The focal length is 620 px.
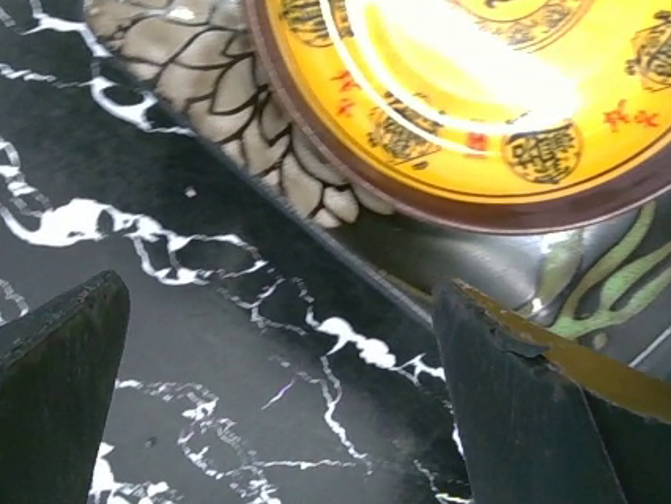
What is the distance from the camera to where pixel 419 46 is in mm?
177

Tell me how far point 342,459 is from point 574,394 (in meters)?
0.157

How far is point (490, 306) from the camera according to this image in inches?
4.98

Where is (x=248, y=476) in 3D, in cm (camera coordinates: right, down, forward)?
(-3.3, 8.3, 23.0)

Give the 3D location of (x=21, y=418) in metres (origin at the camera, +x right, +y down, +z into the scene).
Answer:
(-0.046, 0.024, 0.088)

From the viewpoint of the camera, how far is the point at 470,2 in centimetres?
17.3

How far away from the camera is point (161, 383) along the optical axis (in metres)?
0.220

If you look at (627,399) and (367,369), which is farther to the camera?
(367,369)

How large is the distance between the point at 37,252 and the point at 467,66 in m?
0.154

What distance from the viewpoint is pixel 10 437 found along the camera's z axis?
0.085m

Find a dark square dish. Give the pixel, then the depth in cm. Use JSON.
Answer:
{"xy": [194, 35], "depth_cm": 16.8}

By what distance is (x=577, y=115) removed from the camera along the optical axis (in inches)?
7.14

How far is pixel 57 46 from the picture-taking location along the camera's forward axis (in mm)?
187

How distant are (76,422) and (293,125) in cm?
10.2

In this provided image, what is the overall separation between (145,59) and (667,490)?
0.496 ft

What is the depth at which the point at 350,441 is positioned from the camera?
22.7 centimetres

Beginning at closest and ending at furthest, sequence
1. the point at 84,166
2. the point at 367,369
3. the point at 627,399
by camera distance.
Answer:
the point at 627,399 < the point at 84,166 < the point at 367,369

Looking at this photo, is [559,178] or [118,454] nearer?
[559,178]
